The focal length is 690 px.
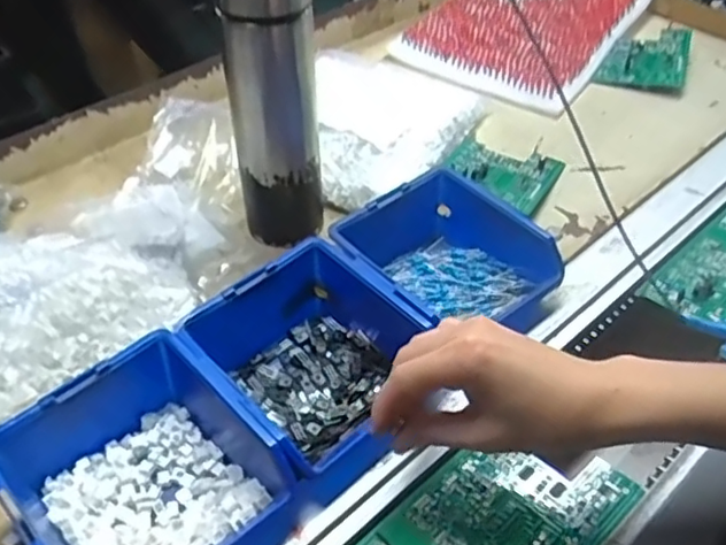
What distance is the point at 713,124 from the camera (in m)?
0.677

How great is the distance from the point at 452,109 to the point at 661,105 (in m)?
0.231

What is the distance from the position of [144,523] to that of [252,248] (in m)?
0.234

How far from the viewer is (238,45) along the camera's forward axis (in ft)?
1.507

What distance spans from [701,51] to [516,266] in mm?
450

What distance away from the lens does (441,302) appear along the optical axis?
0.508 m

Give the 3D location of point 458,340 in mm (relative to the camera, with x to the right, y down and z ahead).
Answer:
(46, 32, 328)

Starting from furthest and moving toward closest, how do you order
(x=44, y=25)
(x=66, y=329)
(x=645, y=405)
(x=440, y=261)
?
1. (x=44, y=25)
2. (x=440, y=261)
3. (x=66, y=329)
4. (x=645, y=405)

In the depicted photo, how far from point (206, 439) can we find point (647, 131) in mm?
507

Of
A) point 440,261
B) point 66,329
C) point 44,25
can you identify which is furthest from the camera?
point 44,25

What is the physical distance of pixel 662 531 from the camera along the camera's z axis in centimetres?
36.4

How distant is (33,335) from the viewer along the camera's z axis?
1.541 feet

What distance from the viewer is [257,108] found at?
1.610ft

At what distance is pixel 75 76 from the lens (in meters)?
2.012

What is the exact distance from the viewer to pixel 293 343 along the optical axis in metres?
0.485

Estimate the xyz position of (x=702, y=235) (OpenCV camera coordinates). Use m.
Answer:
(0.274, -0.030, 0.546)

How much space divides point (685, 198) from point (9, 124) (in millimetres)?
1975

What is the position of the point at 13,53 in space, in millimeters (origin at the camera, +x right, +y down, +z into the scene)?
(-977, -613, 1999)

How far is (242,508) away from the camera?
1.256 ft

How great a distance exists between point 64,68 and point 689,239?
1.901m

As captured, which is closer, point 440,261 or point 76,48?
point 440,261

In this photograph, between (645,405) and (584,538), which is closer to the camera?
(645,405)
